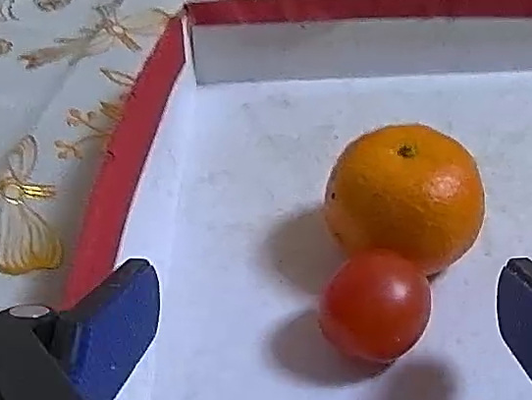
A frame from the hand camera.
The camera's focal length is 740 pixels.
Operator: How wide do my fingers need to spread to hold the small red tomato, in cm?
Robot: Around 2.5 cm across.
